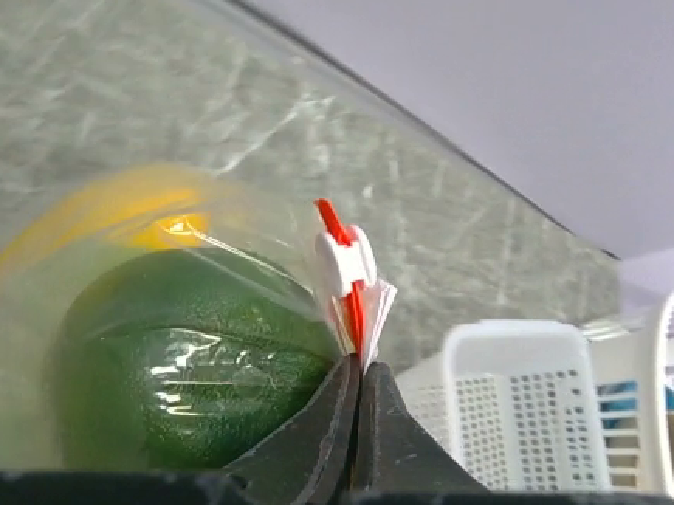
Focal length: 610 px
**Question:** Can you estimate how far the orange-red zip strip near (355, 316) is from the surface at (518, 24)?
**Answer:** ~49.2 cm

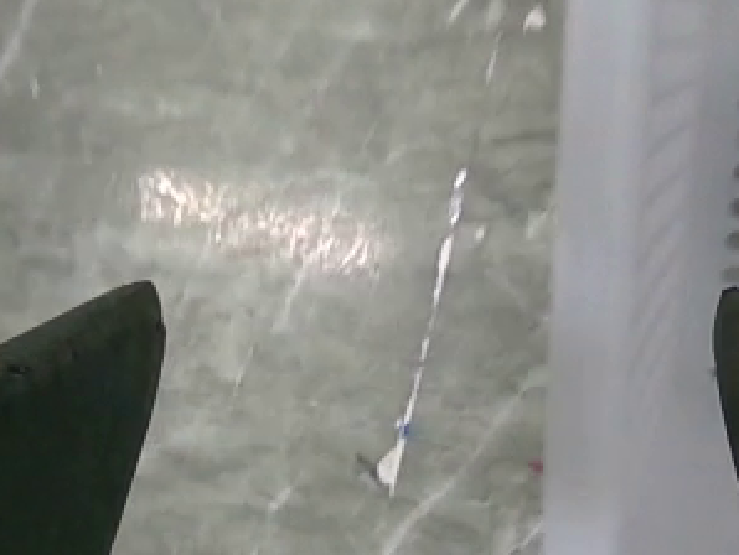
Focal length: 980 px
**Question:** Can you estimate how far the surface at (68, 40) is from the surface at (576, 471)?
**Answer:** ~18.9 cm

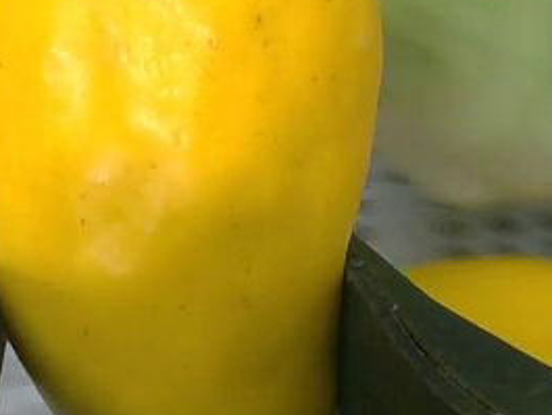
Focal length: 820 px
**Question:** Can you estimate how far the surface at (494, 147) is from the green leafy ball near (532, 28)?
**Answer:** ~3.3 cm

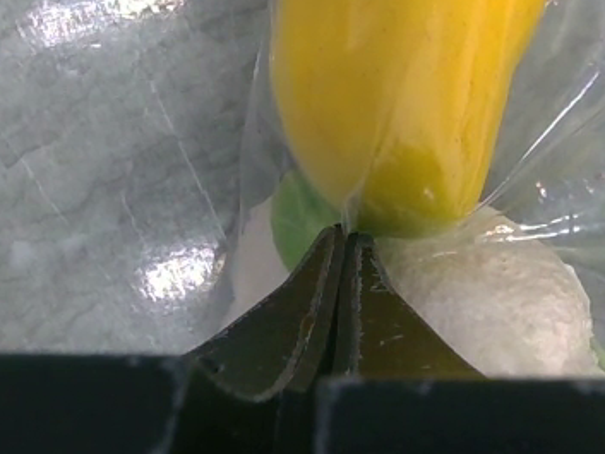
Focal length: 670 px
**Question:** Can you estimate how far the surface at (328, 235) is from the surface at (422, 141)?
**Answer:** ~2.8 cm

